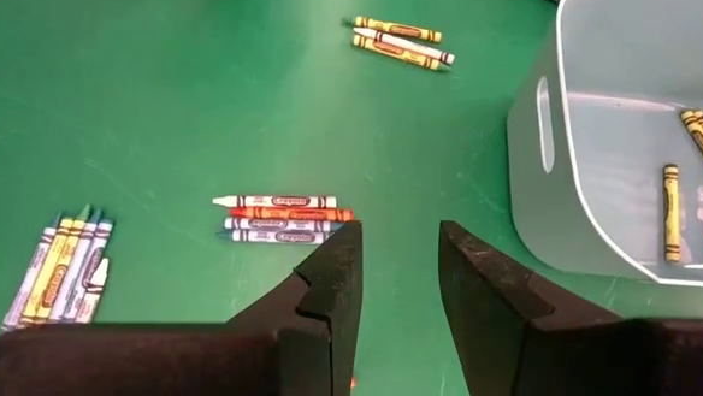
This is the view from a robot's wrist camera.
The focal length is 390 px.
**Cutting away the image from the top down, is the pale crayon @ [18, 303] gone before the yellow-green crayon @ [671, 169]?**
No.

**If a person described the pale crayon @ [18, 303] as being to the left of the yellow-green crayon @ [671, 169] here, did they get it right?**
Yes.

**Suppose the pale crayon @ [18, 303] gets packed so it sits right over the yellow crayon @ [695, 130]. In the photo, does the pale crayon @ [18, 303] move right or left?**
Right.

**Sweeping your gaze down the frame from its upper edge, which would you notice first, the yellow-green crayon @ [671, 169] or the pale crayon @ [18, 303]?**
The yellow-green crayon.

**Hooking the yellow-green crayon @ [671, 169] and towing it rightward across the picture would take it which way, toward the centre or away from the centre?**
Away from the centre.

